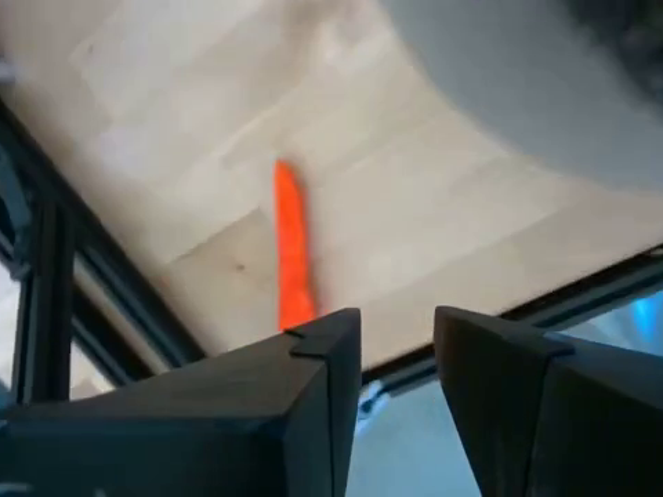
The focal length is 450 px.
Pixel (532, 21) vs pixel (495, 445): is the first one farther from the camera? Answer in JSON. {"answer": true}
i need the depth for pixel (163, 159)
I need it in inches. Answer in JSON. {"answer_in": 11.5}
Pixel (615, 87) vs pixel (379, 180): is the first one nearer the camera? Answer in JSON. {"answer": true}
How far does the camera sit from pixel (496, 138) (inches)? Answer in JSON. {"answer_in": 9.7}
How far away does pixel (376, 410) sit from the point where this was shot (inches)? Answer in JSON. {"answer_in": 13.4}
